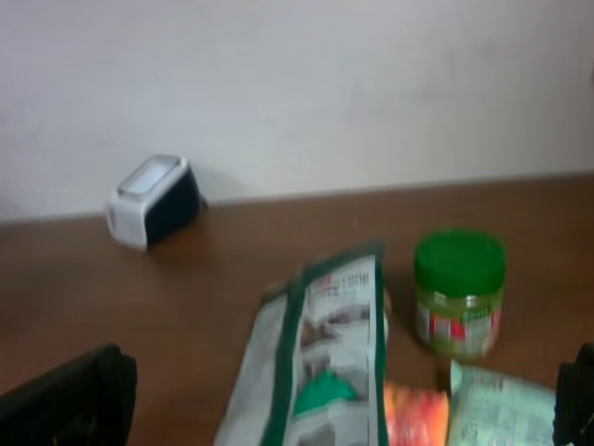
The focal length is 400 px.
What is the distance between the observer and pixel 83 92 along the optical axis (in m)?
0.610

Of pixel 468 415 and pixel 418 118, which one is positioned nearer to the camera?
pixel 468 415

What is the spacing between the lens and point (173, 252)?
53.7cm

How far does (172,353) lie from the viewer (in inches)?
14.50

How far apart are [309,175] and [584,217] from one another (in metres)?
0.373

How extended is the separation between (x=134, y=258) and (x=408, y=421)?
1.375 feet

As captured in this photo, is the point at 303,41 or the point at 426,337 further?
the point at 303,41

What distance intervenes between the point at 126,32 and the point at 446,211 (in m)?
0.499

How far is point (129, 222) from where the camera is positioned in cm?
55.6

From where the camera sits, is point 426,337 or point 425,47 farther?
point 425,47

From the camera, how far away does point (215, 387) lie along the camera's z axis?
32.6 centimetres

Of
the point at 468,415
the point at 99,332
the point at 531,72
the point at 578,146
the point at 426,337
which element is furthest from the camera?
the point at 578,146

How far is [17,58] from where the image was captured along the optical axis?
0.599m

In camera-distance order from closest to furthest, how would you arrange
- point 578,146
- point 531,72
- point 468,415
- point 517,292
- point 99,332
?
point 468,415, point 517,292, point 99,332, point 531,72, point 578,146

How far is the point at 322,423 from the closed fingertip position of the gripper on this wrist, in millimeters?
138

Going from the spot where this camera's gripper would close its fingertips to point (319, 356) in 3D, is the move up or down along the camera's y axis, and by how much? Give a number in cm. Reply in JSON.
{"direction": "down", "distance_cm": 5.0}

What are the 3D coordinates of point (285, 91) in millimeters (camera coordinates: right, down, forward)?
(-16, -188, 573)

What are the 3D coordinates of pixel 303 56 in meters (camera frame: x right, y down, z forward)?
(0.010, -0.228, 0.548)

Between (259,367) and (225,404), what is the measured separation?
39 millimetres

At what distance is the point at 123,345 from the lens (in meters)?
0.390

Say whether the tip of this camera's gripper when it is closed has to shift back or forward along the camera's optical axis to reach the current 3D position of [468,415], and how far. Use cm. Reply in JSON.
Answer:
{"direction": "forward", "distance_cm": 13.3}

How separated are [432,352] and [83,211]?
2.045 feet

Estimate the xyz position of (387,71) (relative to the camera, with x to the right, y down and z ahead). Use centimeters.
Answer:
(12.6, -20.9, 54.3)

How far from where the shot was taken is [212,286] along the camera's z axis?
0.453 meters

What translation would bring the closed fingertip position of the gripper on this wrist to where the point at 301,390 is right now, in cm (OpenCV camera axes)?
(-0.3, 6.6, 14.7)

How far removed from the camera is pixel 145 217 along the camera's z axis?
1.774 ft

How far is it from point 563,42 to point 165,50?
1.759 ft
